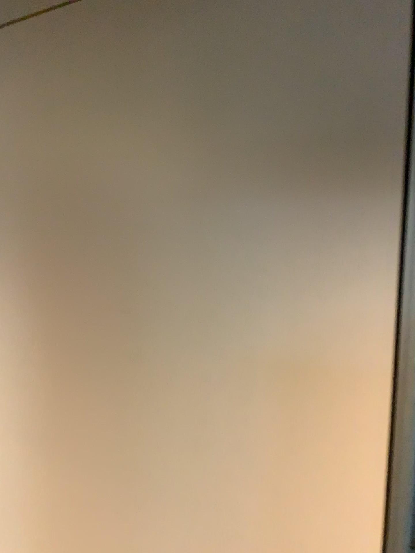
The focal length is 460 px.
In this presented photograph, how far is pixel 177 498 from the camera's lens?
88 centimetres

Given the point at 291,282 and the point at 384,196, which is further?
the point at 291,282

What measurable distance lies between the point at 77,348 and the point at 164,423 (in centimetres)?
26

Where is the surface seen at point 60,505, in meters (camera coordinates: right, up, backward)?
(-0.34, -0.54, -1.06)

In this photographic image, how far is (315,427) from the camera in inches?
28.8

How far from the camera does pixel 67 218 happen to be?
3.30 ft

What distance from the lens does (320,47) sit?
70 centimetres

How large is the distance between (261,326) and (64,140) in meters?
0.59

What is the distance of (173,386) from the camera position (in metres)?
0.88

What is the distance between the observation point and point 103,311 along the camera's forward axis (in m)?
0.96

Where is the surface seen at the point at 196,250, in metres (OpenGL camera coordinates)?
(-0.02, 0.04, -0.83)

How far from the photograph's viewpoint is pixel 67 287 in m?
1.02

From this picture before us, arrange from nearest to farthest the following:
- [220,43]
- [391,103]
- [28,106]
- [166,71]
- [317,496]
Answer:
[391,103], [317,496], [220,43], [166,71], [28,106]

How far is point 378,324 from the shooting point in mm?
673

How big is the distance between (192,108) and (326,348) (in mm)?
474

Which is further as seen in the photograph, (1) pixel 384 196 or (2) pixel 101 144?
(2) pixel 101 144

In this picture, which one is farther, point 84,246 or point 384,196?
point 84,246

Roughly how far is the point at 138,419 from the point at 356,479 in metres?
0.43

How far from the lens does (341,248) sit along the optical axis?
70cm

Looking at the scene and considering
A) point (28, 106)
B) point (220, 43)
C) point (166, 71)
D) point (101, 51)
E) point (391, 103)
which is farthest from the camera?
point (28, 106)

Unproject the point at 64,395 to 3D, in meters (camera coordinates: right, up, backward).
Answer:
(-0.32, -0.28, -1.04)

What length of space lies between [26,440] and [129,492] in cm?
32

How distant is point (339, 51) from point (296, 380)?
51 centimetres
